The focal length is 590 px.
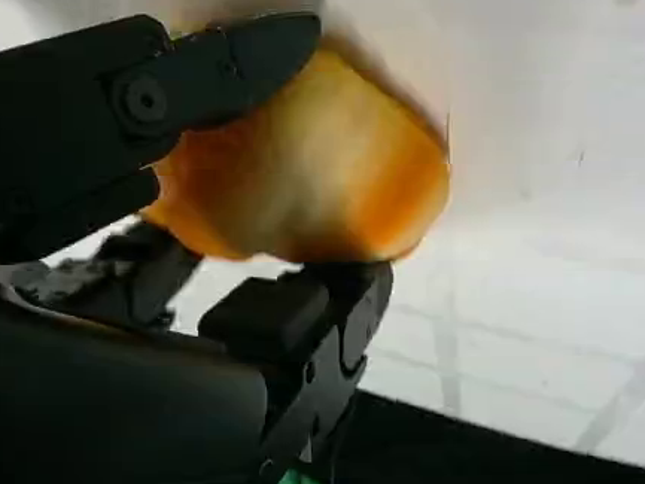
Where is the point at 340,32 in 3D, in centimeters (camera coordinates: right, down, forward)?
(0.4, -5.0, 13.8)

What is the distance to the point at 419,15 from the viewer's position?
127mm

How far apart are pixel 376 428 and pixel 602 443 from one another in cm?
32.9

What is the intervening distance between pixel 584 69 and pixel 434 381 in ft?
0.89

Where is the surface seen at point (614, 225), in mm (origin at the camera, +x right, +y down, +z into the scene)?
(82, -5, 170)

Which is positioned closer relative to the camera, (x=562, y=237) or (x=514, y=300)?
(x=562, y=237)

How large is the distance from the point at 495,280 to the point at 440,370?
13.3 cm

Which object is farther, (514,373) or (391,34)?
(514,373)

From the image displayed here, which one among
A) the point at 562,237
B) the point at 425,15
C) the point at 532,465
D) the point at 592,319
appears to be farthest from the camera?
the point at 532,465

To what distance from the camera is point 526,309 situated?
0.23m

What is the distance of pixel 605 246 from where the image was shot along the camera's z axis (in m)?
0.18

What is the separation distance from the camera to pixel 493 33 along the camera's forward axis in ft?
0.41

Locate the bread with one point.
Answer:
(315, 172)

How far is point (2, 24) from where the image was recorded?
18.2cm

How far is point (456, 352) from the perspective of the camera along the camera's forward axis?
12.07 inches

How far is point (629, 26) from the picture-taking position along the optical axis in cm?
11.3

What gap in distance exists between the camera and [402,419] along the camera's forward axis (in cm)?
65.3

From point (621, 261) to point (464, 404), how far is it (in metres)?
0.22
